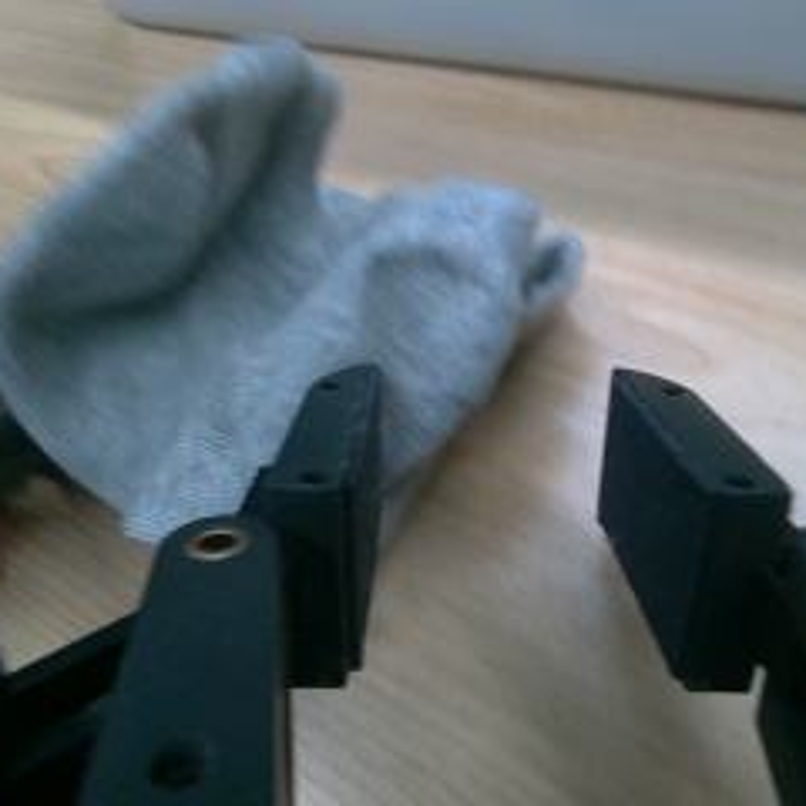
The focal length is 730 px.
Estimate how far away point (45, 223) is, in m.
0.088
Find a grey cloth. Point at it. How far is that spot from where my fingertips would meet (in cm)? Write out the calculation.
Where the fingertips would meet: at (489, 458), depth ~ 11.2 cm
Grey cloth: at (203, 280), depth ~ 10.6 cm
Ahead = object depth - fingertip depth = 10.6 - 11.2 = -0.6 cm
Right of the fingertips ~ -4.2 cm
Down from the fingertips ~ -2.6 cm
Straight-line distance = sqrt(ahead**2 + right**2 + down**2) = sqrt((-0.6)**2 + (-4.2)**2 + (-2.6)**2) = 5.0 cm
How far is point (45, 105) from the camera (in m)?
0.235
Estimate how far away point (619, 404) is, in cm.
9.6
